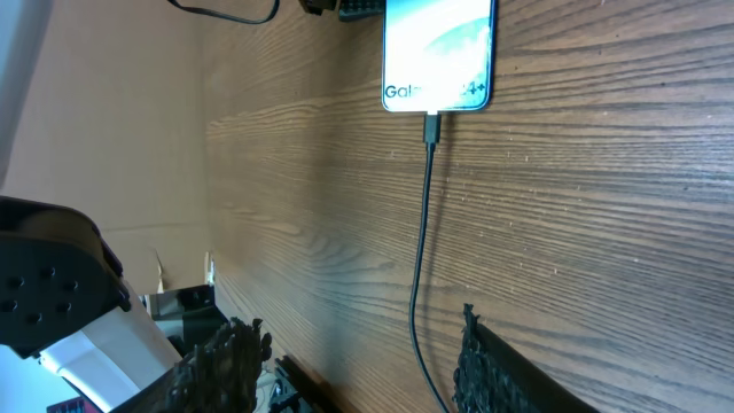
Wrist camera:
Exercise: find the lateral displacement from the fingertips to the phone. 5.3 cm to the right
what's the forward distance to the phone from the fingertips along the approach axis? 22.3 cm
